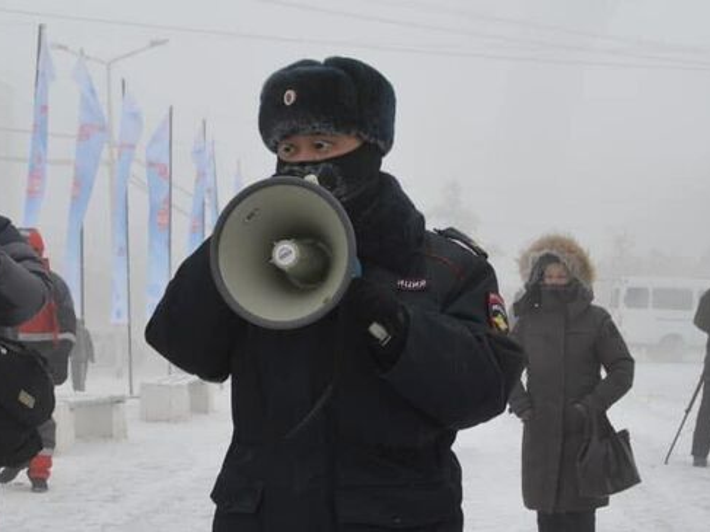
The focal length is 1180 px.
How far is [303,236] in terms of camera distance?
2.23m

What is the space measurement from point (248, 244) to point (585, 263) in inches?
158

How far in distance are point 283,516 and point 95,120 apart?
15.6 metres

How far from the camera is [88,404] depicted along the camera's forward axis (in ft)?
38.9

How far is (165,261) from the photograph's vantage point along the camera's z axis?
18.9 meters

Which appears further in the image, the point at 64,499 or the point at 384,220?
the point at 64,499

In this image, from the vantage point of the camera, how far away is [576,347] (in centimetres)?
573

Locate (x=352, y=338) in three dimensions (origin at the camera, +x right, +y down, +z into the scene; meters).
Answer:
(-0.01, 0.14, 2.28)

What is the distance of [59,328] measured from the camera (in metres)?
8.23

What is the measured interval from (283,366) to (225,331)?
0.16m

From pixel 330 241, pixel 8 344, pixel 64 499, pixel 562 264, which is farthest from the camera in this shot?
pixel 64 499

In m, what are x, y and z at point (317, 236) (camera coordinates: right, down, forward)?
(-0.07, -0.05, 2.19)

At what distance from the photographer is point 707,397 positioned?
10.9 metres

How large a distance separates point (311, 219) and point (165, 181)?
56.8 feet

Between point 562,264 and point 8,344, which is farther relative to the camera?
point 562,264

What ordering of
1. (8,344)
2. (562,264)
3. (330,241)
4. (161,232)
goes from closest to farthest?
(330,241), (8,344), (562,264), (161,232)

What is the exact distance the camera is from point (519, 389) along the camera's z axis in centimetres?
564

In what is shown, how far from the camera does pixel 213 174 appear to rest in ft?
85.7

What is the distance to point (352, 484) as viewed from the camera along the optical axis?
2227 mm

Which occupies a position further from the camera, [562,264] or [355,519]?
[562,264]

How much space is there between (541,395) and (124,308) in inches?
556

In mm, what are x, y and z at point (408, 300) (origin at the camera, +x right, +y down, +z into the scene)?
(105, 68, 2304)

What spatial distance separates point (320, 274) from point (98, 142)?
606 inches
